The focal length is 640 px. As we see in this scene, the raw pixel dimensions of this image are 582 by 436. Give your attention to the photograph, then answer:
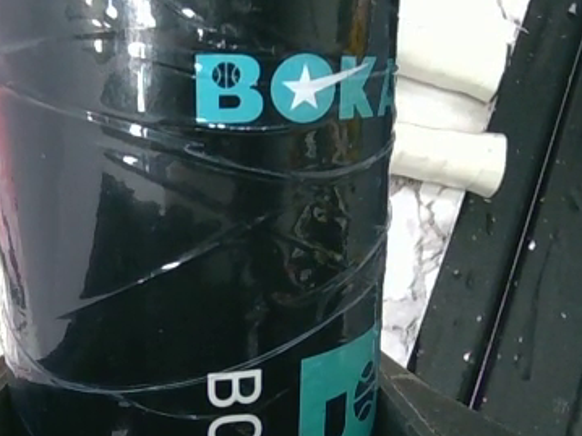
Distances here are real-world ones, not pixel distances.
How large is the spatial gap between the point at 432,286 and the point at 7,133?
25.8 cm

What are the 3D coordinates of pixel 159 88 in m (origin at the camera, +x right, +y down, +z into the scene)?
(-0.016, -0.015, 0.075)

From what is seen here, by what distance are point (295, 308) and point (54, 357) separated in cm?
3.5

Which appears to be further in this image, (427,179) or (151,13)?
(427,179)

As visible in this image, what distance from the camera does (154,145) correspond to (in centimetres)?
7.7

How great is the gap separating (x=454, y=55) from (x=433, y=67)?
11 mm

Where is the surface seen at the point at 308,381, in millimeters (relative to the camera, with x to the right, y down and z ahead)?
(2, 23, 89)

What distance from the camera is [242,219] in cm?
8.0

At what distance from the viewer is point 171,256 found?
7.9 cm

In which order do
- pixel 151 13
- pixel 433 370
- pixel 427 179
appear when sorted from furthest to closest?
pixel 427 179 → pixel 433 370 → pixel 151 13

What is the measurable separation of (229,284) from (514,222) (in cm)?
27.7

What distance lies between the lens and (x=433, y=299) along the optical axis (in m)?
0.314

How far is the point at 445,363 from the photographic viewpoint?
30.4cm

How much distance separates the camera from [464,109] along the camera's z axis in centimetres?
34.8

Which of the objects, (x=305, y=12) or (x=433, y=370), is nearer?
(x=305, y=12)

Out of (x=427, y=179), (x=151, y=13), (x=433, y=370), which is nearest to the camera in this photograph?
(x=151, y=13)

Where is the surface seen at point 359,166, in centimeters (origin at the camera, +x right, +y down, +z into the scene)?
(0.9, -0.7, 8.9)

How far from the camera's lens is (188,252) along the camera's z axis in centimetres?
8.0

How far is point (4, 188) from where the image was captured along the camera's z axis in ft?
0.284

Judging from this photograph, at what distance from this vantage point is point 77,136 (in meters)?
0.078

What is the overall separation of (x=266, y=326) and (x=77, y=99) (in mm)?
38

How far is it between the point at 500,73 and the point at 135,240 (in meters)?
0.290

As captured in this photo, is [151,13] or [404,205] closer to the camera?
[151,13]
